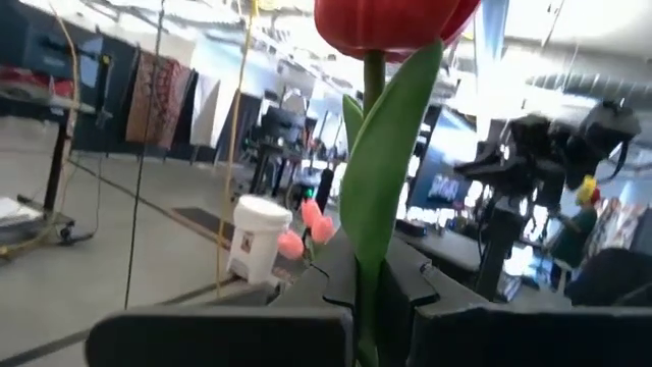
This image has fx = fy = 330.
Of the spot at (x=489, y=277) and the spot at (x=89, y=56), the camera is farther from the spot at (x=89, y=56).
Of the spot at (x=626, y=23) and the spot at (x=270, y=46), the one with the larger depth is the spot at (x=270, y=46).
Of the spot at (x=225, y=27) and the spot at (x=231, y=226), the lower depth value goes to the spot at (x=231, y=226).
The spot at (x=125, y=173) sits 4.53 metres from the camera.
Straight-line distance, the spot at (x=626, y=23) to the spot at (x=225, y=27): 4.79 metres.
